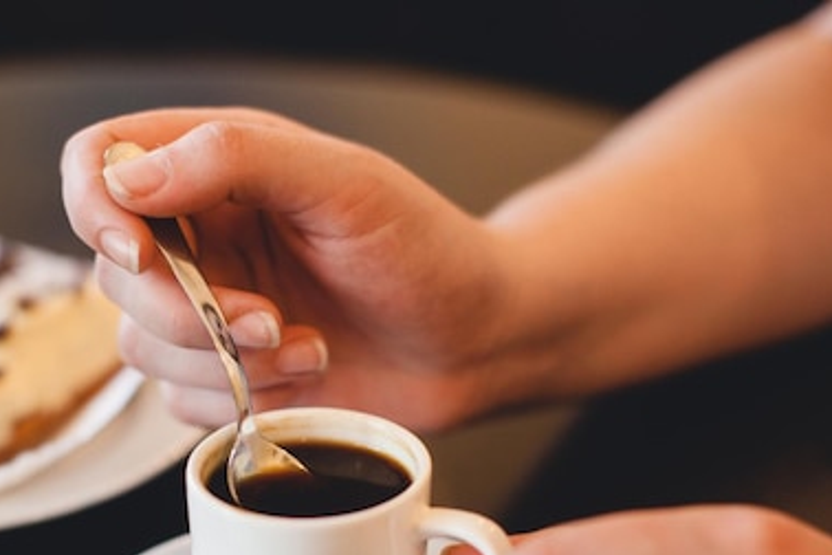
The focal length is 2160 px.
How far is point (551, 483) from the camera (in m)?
0.637
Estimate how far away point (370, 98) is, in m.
0.902
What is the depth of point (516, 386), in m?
0.662
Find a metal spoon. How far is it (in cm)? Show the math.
Pixel: (212, 318)
Endpoints: (128, 142), (269, 472)
Apparent span = sqrt((269 - 128)**2 + (472 - 142)**2) = 359 px
True span ~ 9.3 cm
Distance = focal length * true span / apparent span = 2160 * 9.3 / 359 = 56.0 cm
